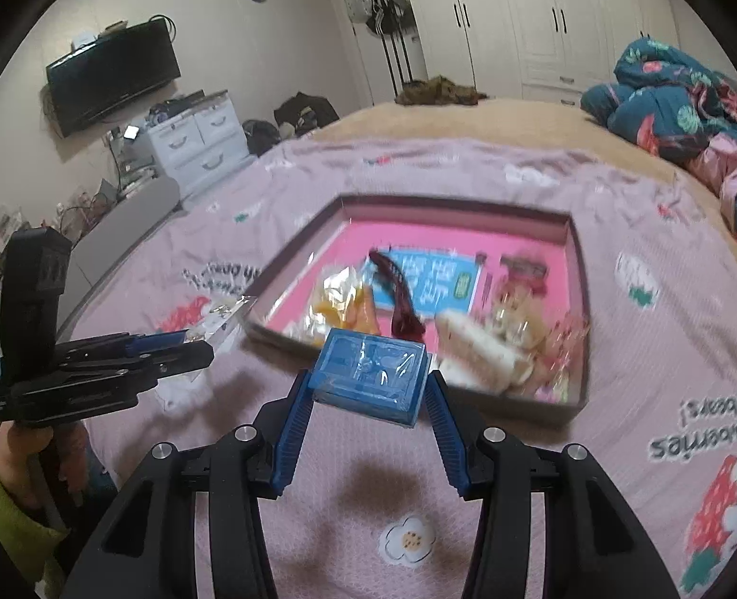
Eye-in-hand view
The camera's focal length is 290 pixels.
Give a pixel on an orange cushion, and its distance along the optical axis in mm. I don't see the orange cushion anywhere in the frame.
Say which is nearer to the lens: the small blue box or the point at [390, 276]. That would be the small blue box.
